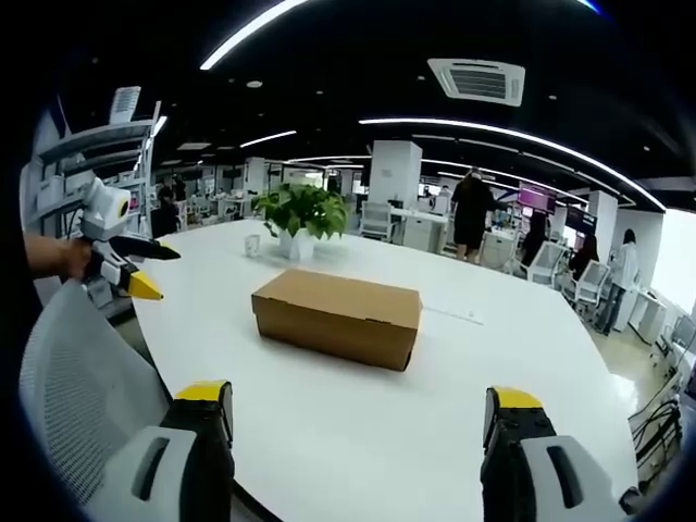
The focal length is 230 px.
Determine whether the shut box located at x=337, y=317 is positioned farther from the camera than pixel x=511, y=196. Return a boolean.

false

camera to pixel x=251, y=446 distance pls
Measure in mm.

Depth: 207mm.

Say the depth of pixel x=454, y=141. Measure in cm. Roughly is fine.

453cm, roughly.

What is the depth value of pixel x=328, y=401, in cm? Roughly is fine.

I'd estimate 30cm.

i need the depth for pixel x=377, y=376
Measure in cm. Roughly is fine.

The camera is 36cm from pixel x=377, y=376.

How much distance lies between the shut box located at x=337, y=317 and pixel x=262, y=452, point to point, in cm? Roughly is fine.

Around 23cm, point to point.

